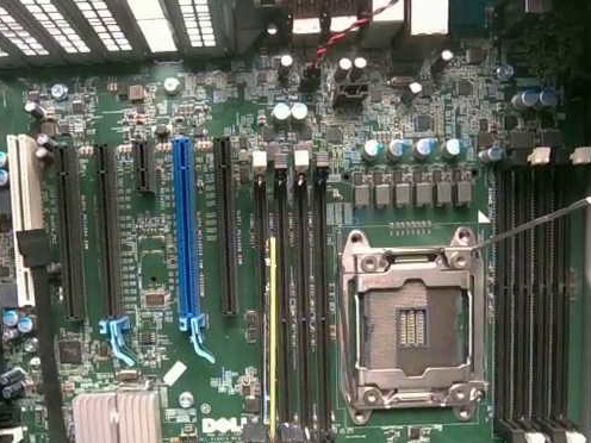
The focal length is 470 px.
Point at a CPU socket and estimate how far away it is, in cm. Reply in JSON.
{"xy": [412, 303], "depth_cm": 24.3}
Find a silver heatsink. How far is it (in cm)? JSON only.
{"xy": [119, 441], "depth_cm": 24.9}
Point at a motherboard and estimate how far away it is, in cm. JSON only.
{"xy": [267, 223], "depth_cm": 24.3}
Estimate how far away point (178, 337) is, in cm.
25.0
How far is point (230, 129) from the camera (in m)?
0.242
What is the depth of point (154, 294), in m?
0.248
